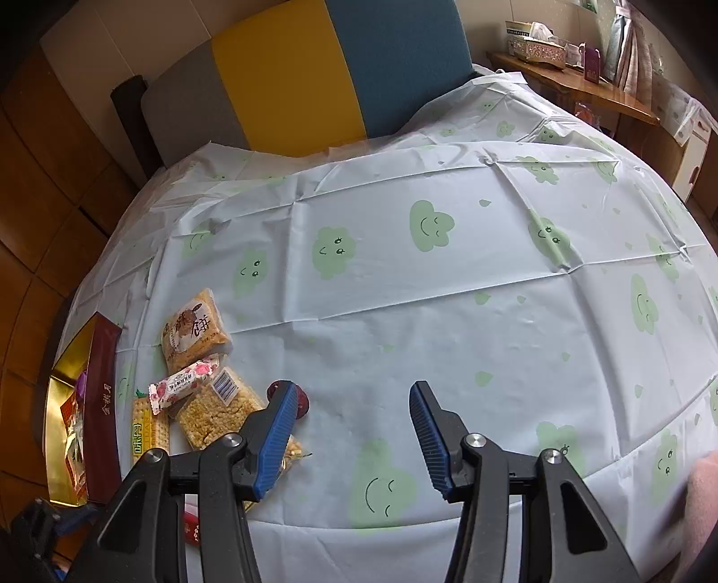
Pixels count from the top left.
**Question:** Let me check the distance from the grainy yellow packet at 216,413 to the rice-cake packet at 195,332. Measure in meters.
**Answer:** ~0.085 meters

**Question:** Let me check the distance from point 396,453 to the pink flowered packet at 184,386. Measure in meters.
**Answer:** ~0.187 meters

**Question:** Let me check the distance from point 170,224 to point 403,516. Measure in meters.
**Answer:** ~0.555 meters

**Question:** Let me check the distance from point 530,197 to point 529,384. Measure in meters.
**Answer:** ~0.206 meters

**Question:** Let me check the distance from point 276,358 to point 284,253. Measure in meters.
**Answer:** ~0.117 meters

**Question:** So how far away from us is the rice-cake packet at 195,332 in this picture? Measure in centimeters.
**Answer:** ~23.1 centimeters

